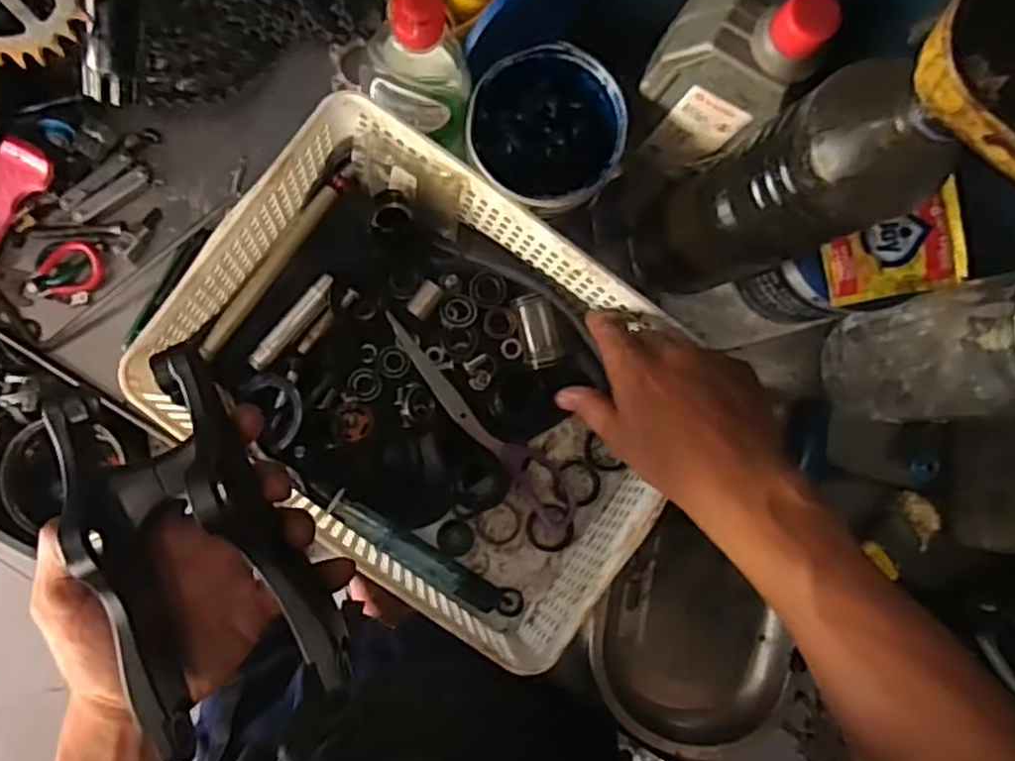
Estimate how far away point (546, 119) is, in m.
0.457
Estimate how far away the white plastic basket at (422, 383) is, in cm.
49.7
